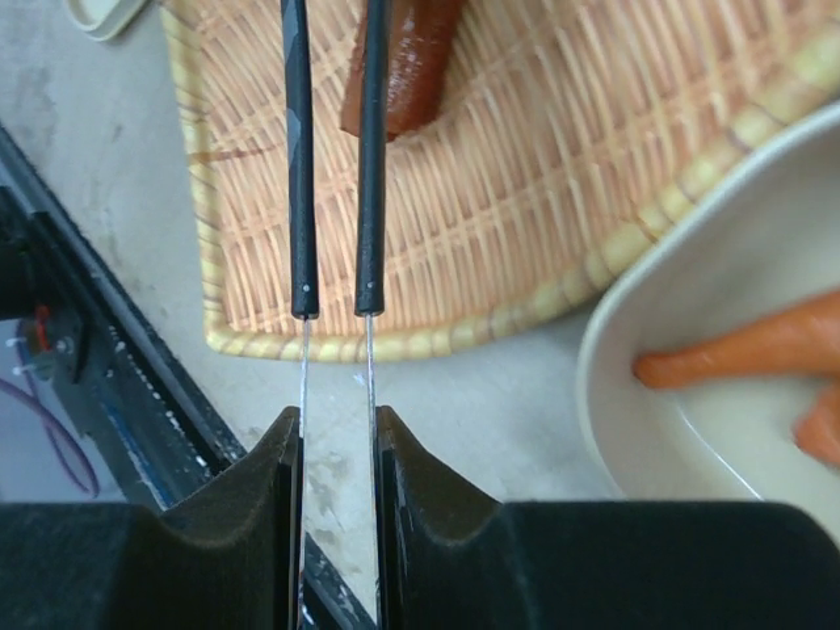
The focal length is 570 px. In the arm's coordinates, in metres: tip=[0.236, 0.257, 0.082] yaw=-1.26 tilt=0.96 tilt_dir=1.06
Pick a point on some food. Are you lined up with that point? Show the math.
Food: pixel (824, 337)
Spot straight below the gripper: (482, 374)
Offset right in the picture ≈ 0.092 m
Offset up in the picture ≈ 0.028 m
Picture right, in the arm's axes = (cos(yaw), sin(yaw)) = (cos(-1.26), sin(-1.26)) = (0.306, -0.952)
Picture up, in the arm's axes = (-sin(yaw), cos(yaw)) = (0.952, 0.306)
Move = offset right · picture right + offset up · picture up = 0.092 · (0.306, -0.952) + 0.028 · (0.952, 0.306) = (0.055, -0.079) m
Target = tip + move = (0.236, 0.257) + (0.055, -0.079) = (0.291, 0.178) m
Distance to move = √(0.055² + (-0.079)²) = 0.096 m
Lined up (within 0.02 m)? 0.096 ≥ 0.02, so no
